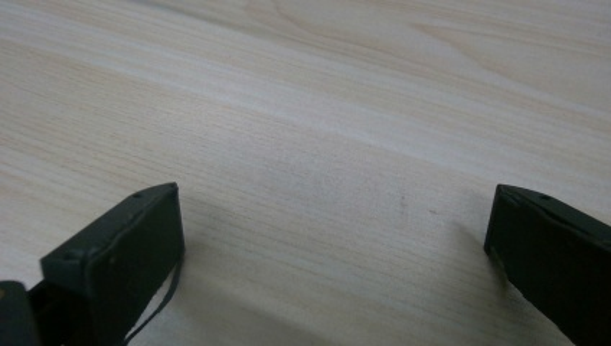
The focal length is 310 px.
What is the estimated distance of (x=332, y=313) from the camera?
0.299 ft

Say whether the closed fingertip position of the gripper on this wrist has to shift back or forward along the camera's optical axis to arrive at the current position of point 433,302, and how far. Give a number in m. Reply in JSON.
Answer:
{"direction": "back", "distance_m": 0.020}

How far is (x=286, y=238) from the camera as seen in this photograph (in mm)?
101

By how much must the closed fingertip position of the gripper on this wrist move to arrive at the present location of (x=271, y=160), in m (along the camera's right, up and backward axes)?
(-0.021, 0.011, -0.001)

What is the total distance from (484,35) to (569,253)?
117 millimetres

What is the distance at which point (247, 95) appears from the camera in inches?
5.01

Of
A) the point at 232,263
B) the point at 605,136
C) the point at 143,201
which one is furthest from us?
the point at 605,136

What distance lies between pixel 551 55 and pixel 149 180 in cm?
17.4

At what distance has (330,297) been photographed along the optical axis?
0.305ft

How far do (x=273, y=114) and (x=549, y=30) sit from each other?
0.134 meters

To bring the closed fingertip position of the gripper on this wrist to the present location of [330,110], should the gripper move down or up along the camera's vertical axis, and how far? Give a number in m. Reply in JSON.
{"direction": "up", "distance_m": 0.031}

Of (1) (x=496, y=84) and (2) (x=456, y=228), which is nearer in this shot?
(2) (x=456, y=228)

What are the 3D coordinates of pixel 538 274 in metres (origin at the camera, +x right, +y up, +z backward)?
(0.053, -0.023, -0.070)

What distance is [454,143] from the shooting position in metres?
0.117

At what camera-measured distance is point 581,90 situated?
5.03 inches

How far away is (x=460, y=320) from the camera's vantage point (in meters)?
0.090

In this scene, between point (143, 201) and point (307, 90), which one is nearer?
point (143, 201)

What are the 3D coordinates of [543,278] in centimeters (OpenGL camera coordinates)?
(5.3, -2.4, -6.9)

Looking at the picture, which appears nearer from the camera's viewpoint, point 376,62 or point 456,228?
point 456,228

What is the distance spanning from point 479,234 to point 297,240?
0.059 meters

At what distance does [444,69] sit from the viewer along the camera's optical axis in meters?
0.133

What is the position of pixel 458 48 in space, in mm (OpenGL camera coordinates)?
(69, 56, -139)

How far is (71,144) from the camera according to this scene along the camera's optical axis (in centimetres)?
11.8

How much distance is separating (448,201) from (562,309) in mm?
46

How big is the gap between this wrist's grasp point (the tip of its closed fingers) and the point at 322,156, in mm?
13

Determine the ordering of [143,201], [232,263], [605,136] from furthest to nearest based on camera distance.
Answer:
1. [605,136]
2. [232,263]
3. [143,201]

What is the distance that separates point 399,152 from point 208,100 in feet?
0.255
